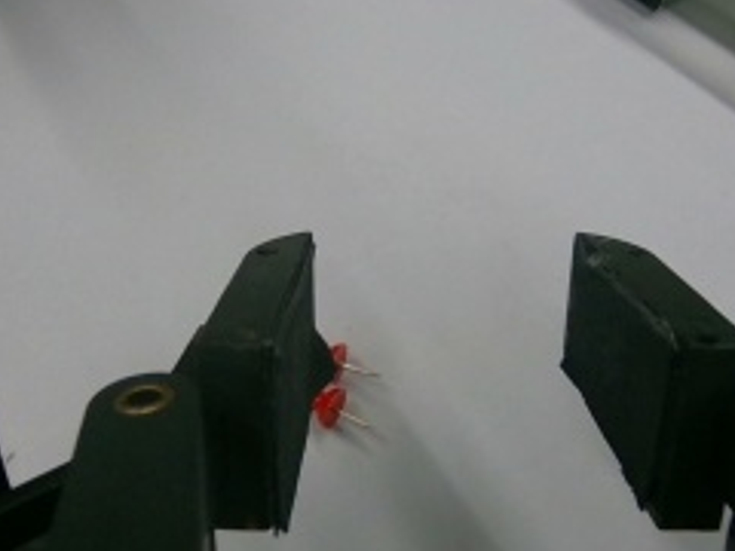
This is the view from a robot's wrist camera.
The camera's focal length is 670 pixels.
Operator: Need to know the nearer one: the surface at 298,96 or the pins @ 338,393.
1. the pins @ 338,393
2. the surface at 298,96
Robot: 1
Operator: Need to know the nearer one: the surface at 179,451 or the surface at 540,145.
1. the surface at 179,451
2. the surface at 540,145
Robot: 1
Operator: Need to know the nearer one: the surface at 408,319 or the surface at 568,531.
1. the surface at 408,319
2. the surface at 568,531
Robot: 2
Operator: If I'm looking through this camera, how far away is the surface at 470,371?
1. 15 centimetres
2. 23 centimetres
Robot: 1
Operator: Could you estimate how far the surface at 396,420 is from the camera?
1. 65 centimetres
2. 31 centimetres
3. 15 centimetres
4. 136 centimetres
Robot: 3
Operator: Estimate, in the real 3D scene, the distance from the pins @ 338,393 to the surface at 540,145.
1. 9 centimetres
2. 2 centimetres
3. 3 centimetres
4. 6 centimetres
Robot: 1
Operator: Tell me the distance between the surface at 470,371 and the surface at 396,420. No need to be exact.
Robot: 2 centimetres
